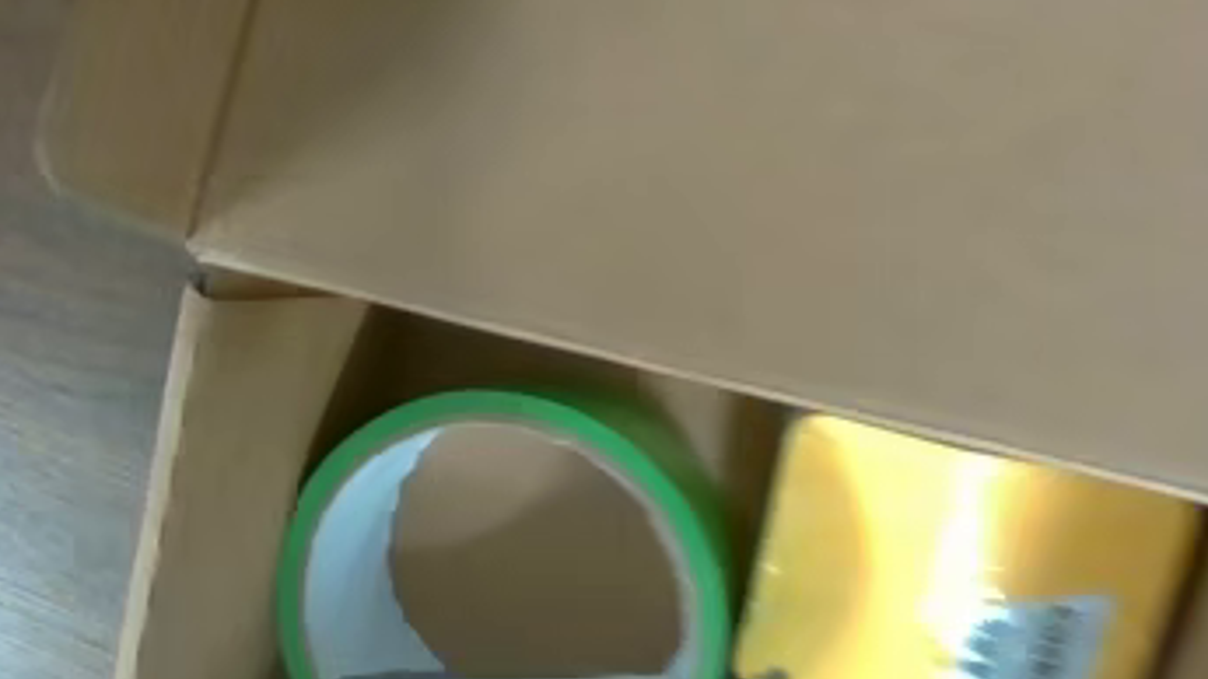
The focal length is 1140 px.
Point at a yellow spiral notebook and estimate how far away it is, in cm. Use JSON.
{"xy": [968, 572], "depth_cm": 22.6}
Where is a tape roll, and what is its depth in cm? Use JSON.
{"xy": [348, 635], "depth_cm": 24.5}
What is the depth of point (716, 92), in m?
0.16
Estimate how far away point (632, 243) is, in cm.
16.4
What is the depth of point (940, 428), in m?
0.15
